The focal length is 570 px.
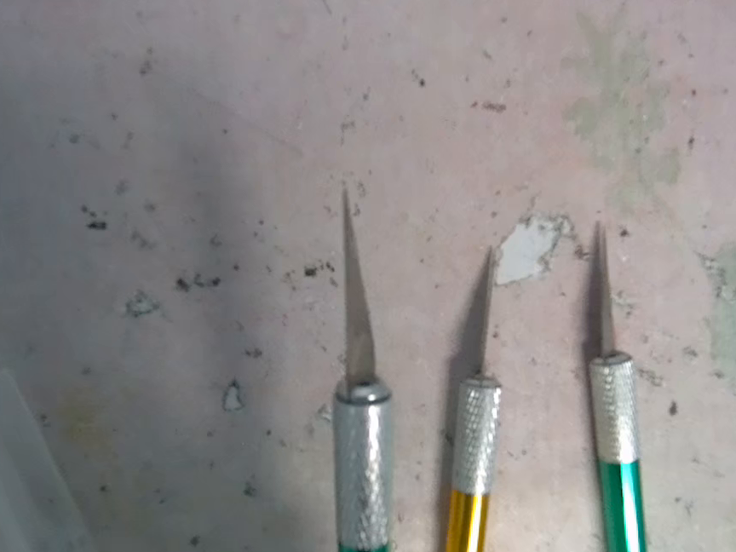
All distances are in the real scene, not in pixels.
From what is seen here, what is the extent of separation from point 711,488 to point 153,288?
0.402ft

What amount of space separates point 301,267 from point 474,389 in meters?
0.037

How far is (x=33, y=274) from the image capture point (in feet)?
0.299

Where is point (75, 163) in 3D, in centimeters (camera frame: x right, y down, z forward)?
(-4.5, -1.6, 9.2)

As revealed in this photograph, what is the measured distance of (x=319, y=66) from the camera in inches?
3.88

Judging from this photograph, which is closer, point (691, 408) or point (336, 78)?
point (336, 78)

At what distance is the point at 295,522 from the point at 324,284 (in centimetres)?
4.2

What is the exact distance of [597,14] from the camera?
0.108 meters

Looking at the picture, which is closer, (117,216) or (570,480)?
(117,216)

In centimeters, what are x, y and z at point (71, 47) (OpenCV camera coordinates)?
(-4.4, -3.1, 9.1)

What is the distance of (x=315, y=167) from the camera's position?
99 millimetres

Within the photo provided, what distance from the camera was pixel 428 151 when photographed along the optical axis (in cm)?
10.3

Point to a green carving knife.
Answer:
(364, 489)

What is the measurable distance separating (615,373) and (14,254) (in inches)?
4.18

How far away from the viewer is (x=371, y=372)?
0.326 ft

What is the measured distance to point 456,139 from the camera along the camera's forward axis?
4.11 inches

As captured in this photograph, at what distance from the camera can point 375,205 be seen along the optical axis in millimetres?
102
